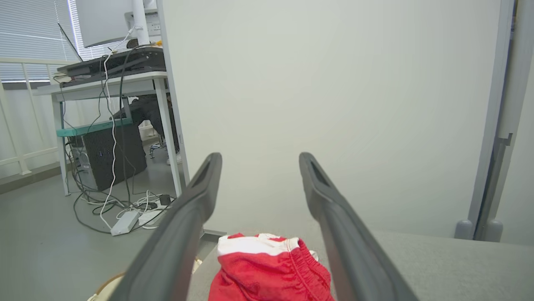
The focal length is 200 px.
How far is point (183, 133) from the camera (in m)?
0.834
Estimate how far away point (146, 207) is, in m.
1.239
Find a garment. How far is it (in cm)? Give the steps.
Pixel: (271, 270)
Edge pixels: (221, 267), (323, 267)
Size in pixels = 323 − 221 = 102 px
Physical size ≈ 14.6 cm
Depth = focal length × physical size ÷ size in pixels = 200 × 14.6 ÷ 102 = 28.6 cm
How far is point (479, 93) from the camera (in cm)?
51.1
